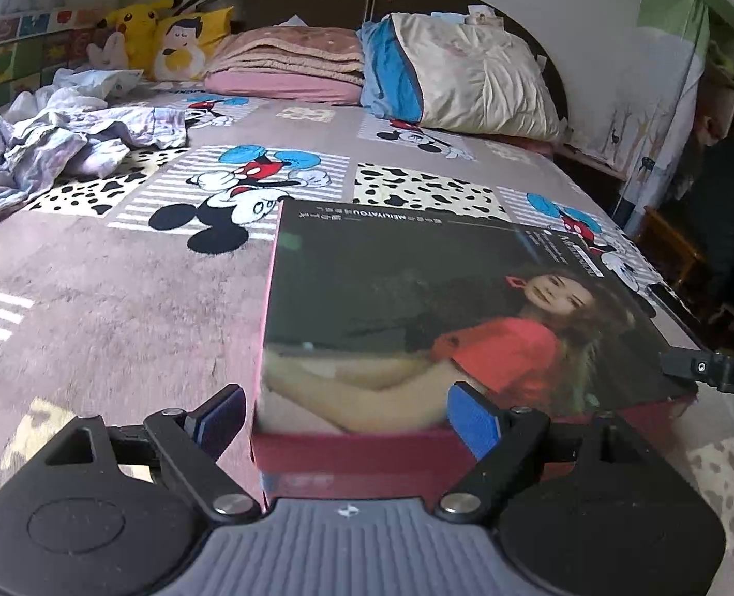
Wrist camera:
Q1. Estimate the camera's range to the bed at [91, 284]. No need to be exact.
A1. 324 mm

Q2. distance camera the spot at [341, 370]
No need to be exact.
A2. 166 mm

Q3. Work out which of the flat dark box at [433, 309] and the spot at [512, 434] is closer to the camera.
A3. the spot at [512, 434]

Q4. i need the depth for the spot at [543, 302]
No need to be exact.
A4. 235 mm

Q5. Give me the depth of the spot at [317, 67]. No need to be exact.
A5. 1084 mm

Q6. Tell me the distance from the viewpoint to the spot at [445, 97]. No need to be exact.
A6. 989 mm

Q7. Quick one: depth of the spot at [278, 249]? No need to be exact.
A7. 230 mm

